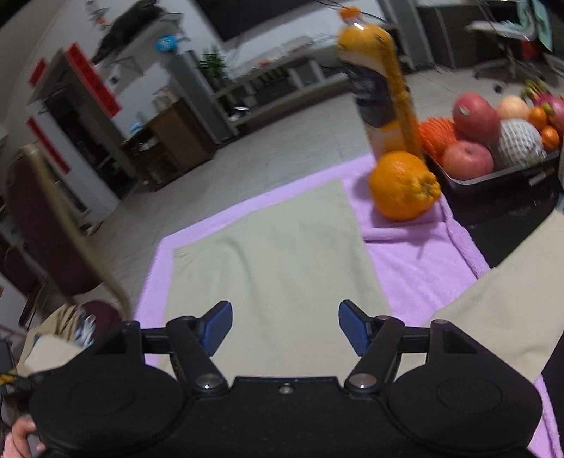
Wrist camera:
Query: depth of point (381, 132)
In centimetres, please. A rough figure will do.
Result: 34 cm
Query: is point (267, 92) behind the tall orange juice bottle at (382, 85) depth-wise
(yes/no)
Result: yes
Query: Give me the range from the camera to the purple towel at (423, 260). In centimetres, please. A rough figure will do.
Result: 30 cm
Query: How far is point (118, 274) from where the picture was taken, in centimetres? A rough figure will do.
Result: 164 cm
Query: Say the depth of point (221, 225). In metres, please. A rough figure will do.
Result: 0.58 m
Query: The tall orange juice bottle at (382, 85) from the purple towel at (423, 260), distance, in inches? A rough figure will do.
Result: 9 in
